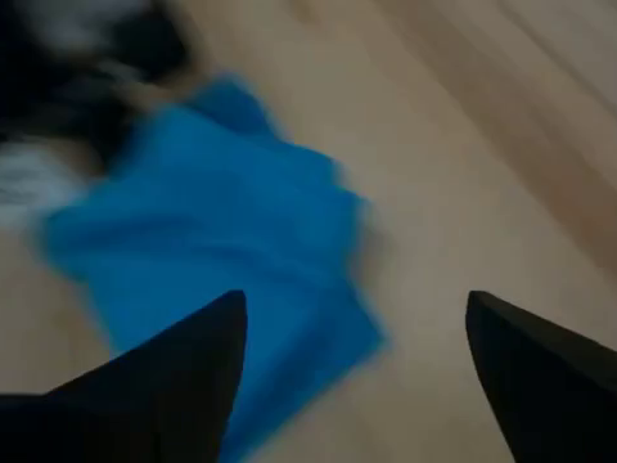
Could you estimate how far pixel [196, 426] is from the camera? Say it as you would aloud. seven centimetres
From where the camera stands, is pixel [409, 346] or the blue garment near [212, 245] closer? pixel [409, 346]
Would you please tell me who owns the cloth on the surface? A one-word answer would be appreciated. Unknown
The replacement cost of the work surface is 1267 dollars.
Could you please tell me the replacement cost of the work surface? The replacement cost of the work surface is 1267 dollars.
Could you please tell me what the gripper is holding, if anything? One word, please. Nothing
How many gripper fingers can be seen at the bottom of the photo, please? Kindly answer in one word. Two
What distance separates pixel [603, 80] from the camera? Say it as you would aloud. eighteen centimetres
